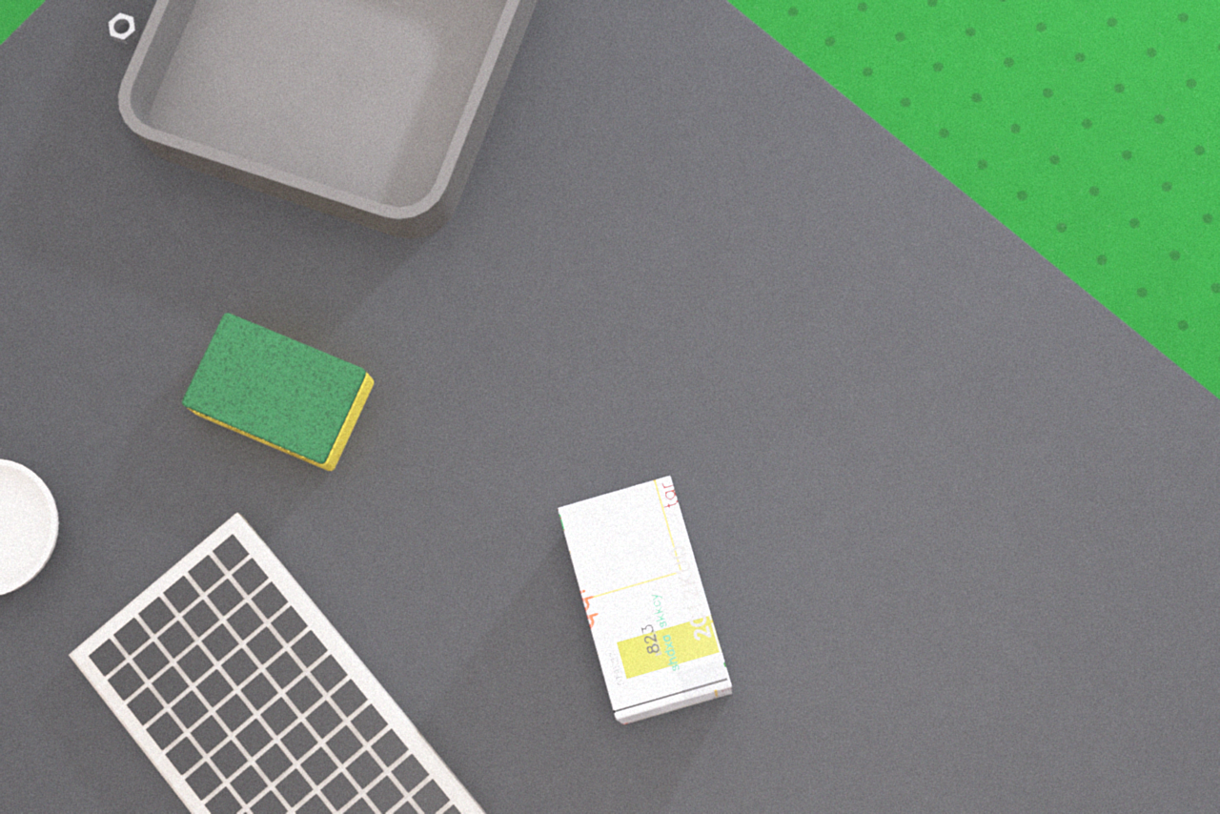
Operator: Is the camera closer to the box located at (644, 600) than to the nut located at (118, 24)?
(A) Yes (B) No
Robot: (A) Yes
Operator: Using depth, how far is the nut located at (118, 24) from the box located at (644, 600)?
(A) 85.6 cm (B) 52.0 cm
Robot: (B) 52.0 cm
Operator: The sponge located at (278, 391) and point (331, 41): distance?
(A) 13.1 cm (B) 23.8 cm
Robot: (B) 23.8 cm
